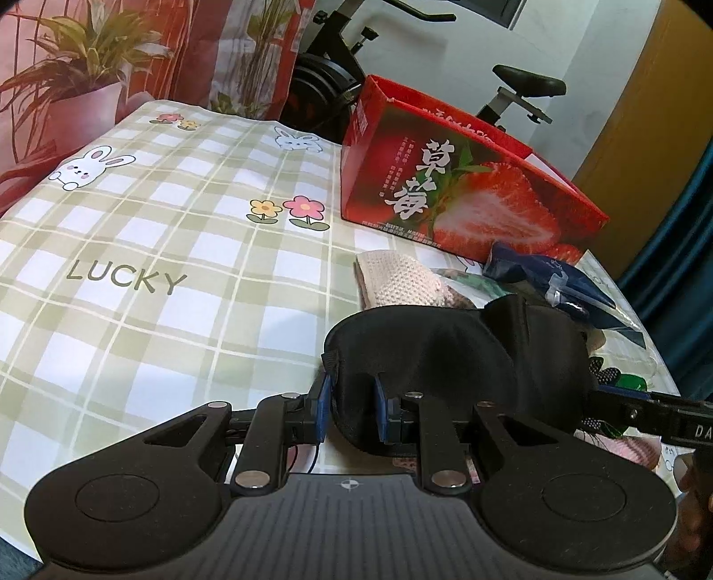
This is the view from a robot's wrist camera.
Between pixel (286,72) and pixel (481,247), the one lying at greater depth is pixel (286,72).
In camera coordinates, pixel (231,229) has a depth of 0.259 m.
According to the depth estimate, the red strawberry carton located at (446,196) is 0.303 m from the camera.
